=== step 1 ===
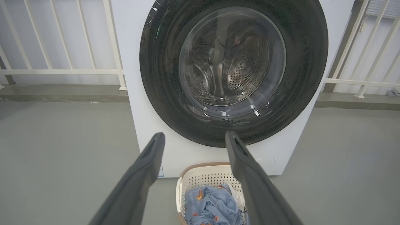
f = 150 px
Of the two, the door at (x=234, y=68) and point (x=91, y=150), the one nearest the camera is the door at (x=234, y=68).
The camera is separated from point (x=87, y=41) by 106.1 centimeters.
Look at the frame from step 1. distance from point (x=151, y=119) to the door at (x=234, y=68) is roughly 29.6 centimeters
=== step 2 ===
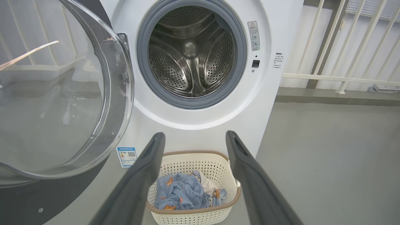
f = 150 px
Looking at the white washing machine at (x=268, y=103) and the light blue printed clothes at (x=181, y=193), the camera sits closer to the light blue printed clothes.
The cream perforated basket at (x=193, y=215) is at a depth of 38.2 centimeters.
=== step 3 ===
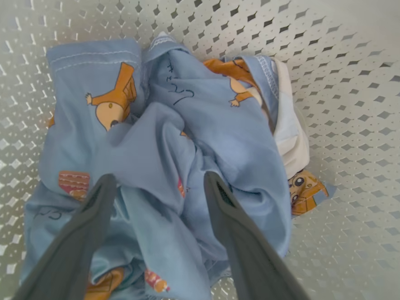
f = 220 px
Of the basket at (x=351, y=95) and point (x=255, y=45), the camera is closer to point (x=255, y=45).
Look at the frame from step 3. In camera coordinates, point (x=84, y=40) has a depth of 12.2 centimeters.
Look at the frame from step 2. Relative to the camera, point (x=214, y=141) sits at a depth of 59.7 centimeters.
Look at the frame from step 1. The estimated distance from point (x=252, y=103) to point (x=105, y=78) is 128.7 centimeters.
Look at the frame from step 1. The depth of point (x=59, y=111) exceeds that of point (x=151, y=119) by 59.2 centimeters.
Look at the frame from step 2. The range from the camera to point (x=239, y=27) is 42.2 centimeters.
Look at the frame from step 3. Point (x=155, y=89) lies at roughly 14.8 centimeters from the camera.
